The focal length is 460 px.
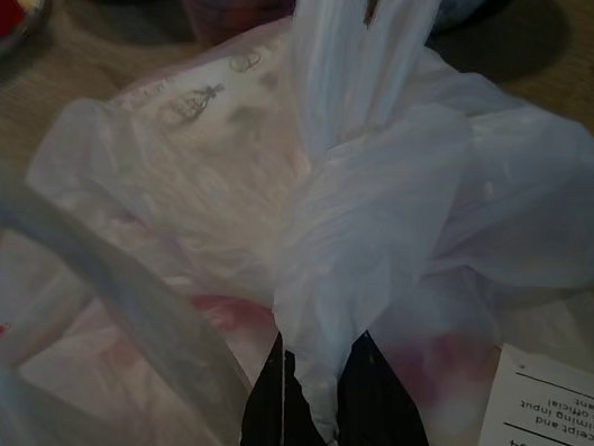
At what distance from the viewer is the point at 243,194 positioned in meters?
0.125

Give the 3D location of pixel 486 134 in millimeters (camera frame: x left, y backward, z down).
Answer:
(-48, -118, -23)

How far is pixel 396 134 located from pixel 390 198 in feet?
0.055

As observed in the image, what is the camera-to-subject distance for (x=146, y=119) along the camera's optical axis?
15.0 centimetres

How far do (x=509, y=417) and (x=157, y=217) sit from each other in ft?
0.385

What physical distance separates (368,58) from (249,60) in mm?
75

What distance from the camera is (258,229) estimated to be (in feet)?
0.380

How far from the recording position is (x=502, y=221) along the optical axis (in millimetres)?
128

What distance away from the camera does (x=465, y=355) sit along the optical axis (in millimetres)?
133

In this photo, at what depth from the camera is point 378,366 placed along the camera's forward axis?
0.076 meters

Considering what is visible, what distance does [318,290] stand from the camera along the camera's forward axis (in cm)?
8.2

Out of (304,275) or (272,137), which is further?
(272,137)

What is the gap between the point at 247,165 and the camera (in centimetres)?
13.2

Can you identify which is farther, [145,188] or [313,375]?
[145,188]

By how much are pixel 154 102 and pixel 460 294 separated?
0.123 meters

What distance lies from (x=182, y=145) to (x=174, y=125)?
15 mm

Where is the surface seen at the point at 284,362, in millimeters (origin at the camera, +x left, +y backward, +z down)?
(2, -77, 24)

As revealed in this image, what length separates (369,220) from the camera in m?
0.093

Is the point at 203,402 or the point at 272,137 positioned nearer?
the point at 203,402

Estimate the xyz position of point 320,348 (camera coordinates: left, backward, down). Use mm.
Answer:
(-4, -77, 21)

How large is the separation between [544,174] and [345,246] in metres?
0.069
